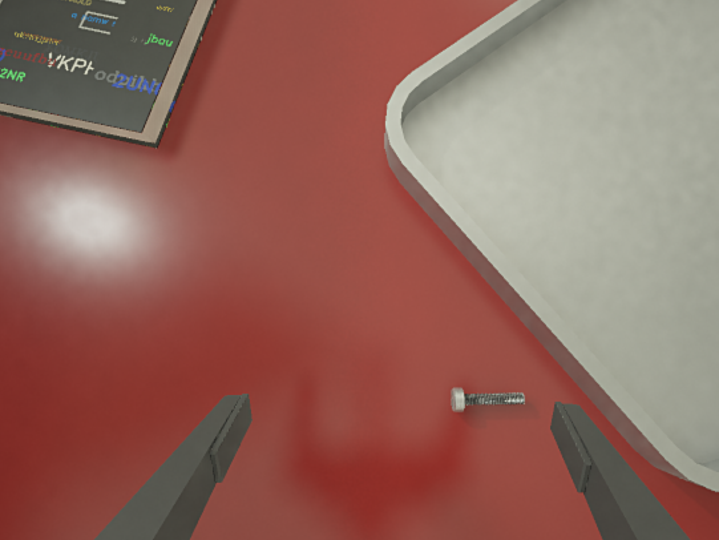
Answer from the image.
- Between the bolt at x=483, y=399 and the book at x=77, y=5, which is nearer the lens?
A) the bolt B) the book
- A
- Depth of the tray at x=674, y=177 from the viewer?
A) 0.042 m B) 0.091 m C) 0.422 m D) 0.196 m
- D
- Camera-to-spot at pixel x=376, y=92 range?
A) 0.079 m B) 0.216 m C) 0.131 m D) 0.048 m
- B
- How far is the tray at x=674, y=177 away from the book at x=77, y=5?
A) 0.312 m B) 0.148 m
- A
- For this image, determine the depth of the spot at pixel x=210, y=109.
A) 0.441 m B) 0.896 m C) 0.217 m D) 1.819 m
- C
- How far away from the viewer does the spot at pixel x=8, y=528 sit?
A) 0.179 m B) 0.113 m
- A
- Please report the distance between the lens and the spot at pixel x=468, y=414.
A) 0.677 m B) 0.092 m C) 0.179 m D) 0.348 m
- C
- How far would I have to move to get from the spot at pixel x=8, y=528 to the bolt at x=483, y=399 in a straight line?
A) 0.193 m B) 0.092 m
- A
